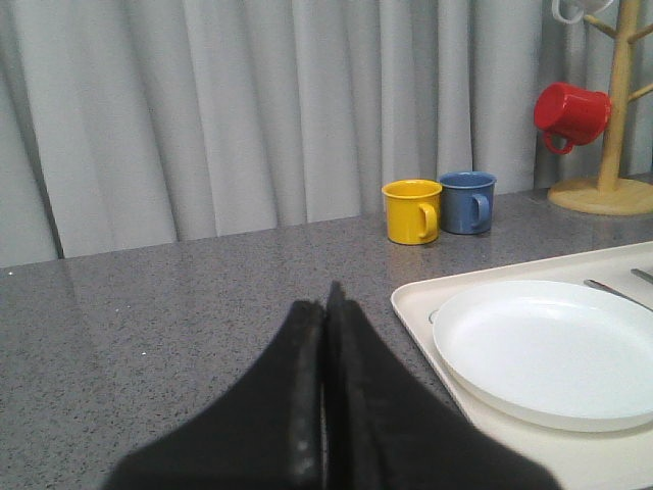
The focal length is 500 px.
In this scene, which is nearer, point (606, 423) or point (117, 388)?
point (606, 423)

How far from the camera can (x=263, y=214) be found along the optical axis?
751mm

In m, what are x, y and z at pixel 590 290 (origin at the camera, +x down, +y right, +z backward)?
(0.063, 0.242, -0.465)

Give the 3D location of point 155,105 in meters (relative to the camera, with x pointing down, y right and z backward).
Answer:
(-0.158, -0.233, -0.683)

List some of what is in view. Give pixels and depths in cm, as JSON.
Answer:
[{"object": "red mug", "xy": [570, 114], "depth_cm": 67.4}, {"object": "wooden rack", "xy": [614, 123], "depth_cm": 70.4}]

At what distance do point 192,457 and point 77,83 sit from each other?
68.2cm

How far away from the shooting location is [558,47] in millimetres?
773

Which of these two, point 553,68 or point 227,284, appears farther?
point 553,68

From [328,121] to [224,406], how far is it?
2.228 ft

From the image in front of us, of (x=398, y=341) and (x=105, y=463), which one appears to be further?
(x=398, y=341)

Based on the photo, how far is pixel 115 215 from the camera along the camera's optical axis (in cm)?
70.0

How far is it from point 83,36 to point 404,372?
67.5cm

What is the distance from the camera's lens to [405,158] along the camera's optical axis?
2.513 ft

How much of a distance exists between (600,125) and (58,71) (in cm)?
70.4

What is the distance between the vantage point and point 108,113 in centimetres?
65.4

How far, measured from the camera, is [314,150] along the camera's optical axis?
0.73 metres

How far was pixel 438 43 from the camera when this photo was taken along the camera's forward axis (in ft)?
2.43

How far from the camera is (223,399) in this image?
0.07 m
